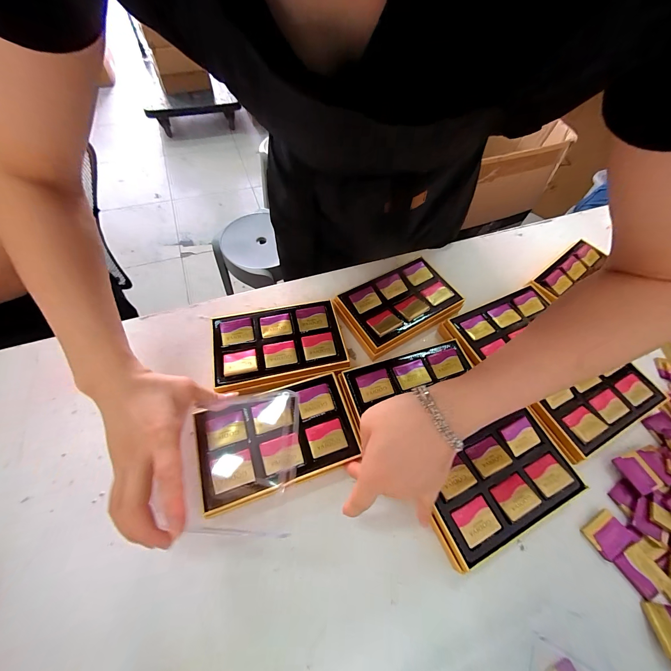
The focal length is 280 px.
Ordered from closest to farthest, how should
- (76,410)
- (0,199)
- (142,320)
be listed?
1. (0,199)
2. (76,410)
3. (142,320)

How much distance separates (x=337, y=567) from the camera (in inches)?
11.01

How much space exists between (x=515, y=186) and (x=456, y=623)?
1.119 m

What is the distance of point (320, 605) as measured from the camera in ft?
0.869

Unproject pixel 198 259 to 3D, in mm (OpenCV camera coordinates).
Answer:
(-723, -401, 1504)

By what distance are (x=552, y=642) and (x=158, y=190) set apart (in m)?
2.268

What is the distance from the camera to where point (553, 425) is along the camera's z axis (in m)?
0.334

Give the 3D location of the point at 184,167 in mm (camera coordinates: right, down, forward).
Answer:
(-1009, -1121, 1896)

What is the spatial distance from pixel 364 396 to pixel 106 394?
0.830 feet

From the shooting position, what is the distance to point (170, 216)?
1652 millimetres

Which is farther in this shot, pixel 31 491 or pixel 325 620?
pixel 31 491

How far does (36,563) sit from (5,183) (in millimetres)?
345

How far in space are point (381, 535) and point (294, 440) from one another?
13.3cm

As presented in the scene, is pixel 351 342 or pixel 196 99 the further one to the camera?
pixel 196 99

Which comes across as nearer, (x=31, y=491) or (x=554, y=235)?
(x=31, y=491)

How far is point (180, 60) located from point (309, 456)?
9.245 feet

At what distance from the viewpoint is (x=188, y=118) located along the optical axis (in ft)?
6.823

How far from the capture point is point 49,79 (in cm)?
21.3

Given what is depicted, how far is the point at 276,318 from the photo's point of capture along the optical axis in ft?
1.243

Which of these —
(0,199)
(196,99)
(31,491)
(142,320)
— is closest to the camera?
(0,199)

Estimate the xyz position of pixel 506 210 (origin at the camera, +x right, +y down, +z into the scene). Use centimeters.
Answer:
(58.4, -43.0, 97.3)

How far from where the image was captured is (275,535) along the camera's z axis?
283 mm

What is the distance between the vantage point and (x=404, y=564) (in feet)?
0.938
